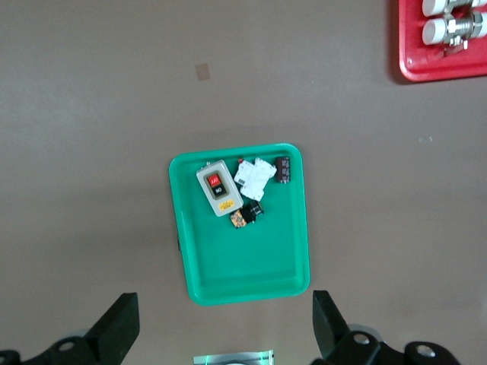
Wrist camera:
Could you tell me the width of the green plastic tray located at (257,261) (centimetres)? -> 27 cm
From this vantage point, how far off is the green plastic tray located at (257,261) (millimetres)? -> 652 mm
